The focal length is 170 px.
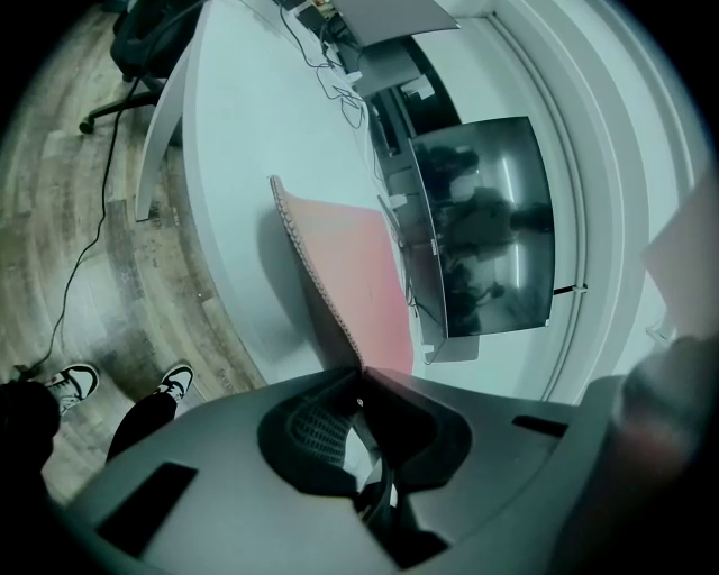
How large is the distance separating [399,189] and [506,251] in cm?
38.5

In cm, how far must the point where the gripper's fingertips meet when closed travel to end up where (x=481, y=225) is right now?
46.6

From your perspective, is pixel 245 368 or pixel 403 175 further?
pixel 245 368

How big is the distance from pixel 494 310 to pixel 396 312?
0.343 metres

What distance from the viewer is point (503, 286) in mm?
409

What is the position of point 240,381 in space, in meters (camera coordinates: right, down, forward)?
(-0.581, 0.469, 0.672)

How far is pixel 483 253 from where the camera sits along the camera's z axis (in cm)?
40.4

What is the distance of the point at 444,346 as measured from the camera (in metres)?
0.683

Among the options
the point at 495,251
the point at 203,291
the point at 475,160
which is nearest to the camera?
the point at 475,160

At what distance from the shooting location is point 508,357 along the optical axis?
60.4 cm

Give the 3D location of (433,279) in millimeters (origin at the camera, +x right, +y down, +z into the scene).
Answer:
(268, -24, 598)

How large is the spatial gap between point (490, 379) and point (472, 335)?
455mm

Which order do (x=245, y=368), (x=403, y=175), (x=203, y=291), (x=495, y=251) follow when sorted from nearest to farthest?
(x=495, y=251) → (x=403, y=175) → (x=203, y=291) → (x=245, y=368)

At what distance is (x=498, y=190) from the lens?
33.3cm

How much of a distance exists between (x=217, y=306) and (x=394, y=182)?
2.945 feet

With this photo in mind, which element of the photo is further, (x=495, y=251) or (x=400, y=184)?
(x=400, y=184)

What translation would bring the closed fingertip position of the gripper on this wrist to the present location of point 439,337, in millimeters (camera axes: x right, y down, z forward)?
(334, 169, 566)

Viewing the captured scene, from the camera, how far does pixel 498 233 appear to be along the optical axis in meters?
0.371

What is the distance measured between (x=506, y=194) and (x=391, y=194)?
0.356m

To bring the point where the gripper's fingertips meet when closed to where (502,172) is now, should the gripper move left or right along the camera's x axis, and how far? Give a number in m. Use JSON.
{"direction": "right", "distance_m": 0.356}

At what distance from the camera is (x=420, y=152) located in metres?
0.371

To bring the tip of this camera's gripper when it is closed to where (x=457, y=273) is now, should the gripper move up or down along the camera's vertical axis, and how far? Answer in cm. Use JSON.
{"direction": "up", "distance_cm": 8.8}

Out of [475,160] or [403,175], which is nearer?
[475,160]

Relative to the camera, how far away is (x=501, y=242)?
37.4cm

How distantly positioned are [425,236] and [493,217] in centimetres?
22.2

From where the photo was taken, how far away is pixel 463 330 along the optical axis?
1.656 feet

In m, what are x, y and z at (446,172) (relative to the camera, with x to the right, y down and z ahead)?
(0.225, -0.294, 0.368)
